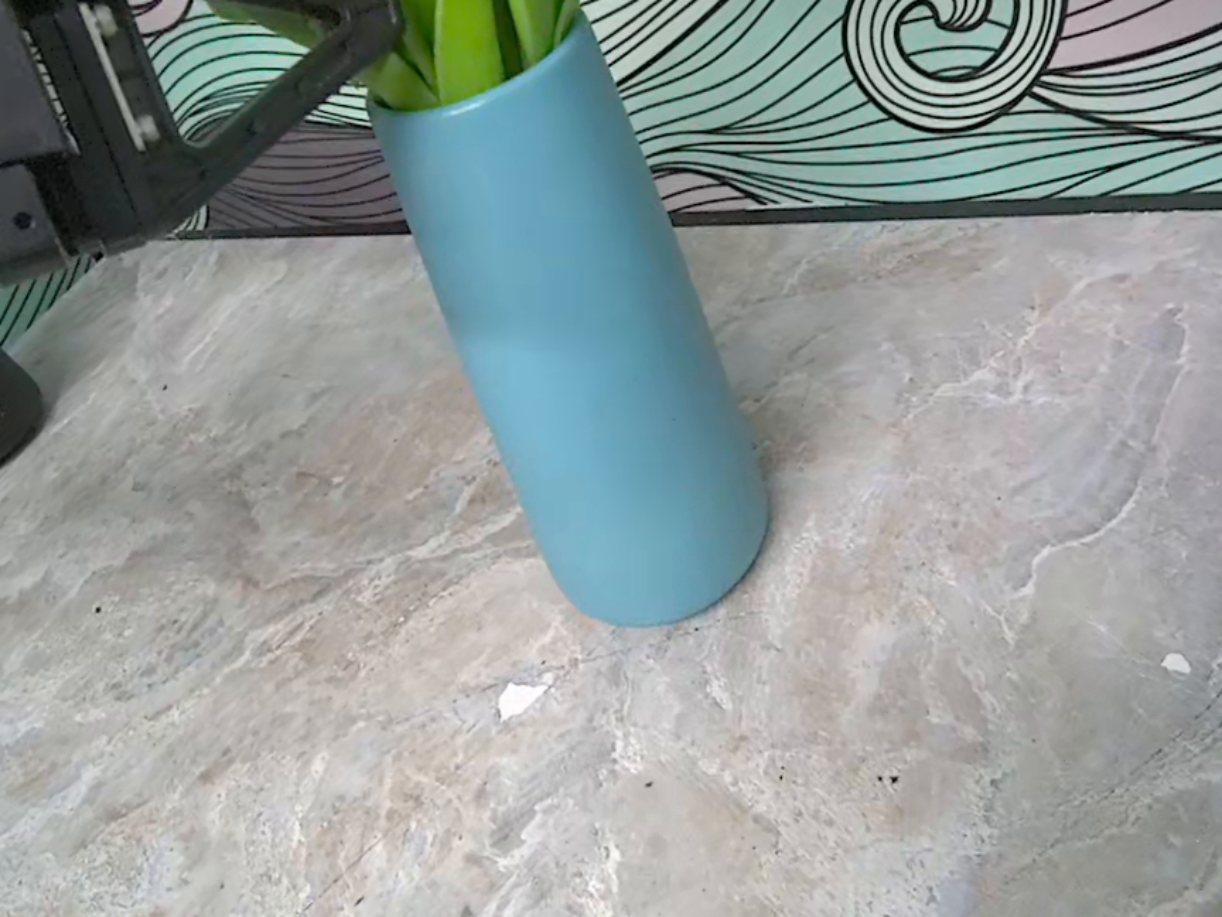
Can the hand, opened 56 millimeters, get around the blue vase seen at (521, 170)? No.
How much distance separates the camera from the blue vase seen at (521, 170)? 27.3 centimeters.
